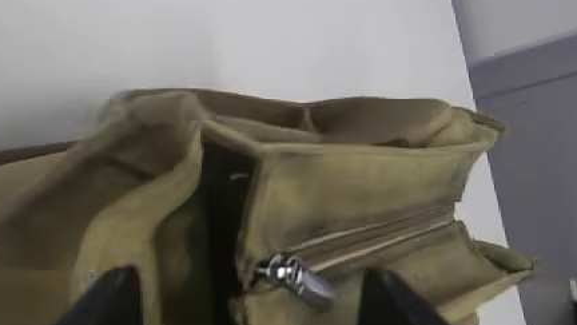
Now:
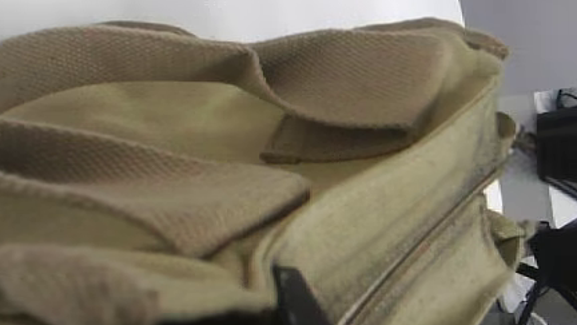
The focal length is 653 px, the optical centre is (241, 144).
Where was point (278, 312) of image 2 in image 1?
on the gripper
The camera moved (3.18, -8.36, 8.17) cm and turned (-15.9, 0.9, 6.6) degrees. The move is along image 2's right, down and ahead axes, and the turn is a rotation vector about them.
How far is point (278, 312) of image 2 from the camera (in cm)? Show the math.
In image 1: it moves with the camera, so can't triangulate
Depth by eye: about 9.7 cm
